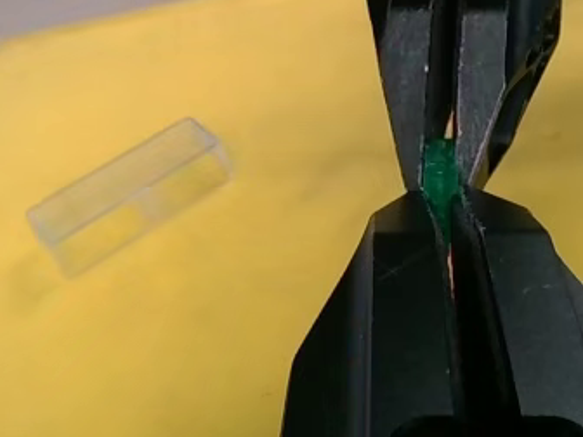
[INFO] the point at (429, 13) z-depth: 117 mm
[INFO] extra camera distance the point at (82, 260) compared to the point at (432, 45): 208 mm
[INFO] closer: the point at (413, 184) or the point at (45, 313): the point at (413, 184)
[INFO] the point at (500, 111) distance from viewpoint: 106 mm
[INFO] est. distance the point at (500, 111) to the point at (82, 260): 252 mm
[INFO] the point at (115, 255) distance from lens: 324 mm
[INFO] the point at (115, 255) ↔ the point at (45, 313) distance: 36 mm
